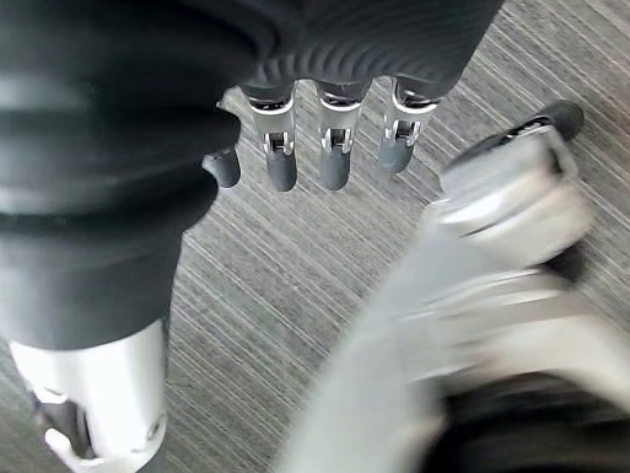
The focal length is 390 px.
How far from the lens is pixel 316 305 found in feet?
2.232

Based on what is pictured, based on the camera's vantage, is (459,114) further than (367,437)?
Yes

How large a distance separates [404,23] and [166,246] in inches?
2.49

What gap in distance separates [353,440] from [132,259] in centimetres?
15.4

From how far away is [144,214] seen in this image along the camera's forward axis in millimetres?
60

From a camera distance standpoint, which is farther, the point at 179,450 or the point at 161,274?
the point at 179,450

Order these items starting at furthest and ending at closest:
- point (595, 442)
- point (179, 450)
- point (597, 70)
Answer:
point (179, 450), point (597, 70), point (595, 442)

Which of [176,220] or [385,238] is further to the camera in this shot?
[385,238]

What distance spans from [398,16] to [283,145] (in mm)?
110

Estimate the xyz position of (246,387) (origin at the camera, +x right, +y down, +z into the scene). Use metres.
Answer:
(-0.130, 0.286, 0.726)

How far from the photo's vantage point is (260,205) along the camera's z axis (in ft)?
2.167

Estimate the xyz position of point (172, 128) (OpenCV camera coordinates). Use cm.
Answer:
(-2.2, -1.6, 5.9)

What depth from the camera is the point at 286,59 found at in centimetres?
8.0

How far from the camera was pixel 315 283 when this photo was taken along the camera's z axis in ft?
2.208

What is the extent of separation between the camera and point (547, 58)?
0.554m

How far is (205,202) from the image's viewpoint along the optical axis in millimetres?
74

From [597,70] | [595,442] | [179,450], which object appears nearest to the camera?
[595,442]

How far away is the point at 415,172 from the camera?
2.006ft

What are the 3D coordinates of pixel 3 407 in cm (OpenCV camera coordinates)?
(-65.9, 36.1, 79.4)

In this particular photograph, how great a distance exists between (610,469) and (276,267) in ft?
1.812

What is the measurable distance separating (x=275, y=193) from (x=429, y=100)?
0.523 m

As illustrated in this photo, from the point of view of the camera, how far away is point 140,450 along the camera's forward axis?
0.085m

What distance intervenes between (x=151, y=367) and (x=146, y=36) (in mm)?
63
